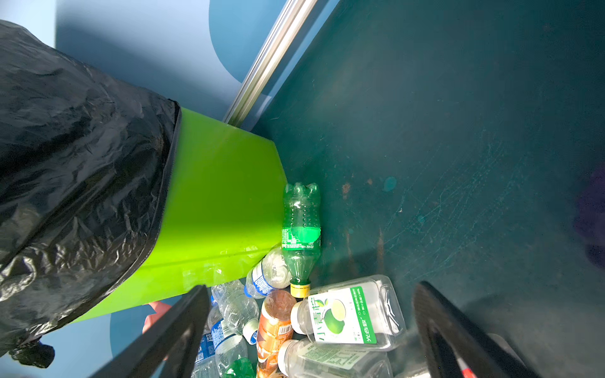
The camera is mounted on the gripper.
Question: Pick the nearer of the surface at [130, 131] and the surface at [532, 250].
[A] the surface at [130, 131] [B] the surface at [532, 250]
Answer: B

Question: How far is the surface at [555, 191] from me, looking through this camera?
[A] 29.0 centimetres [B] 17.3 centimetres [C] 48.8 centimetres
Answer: B

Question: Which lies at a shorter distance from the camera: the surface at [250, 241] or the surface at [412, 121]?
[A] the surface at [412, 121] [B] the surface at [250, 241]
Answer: A

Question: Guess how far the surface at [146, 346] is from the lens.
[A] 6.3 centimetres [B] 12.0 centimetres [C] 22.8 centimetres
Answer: A

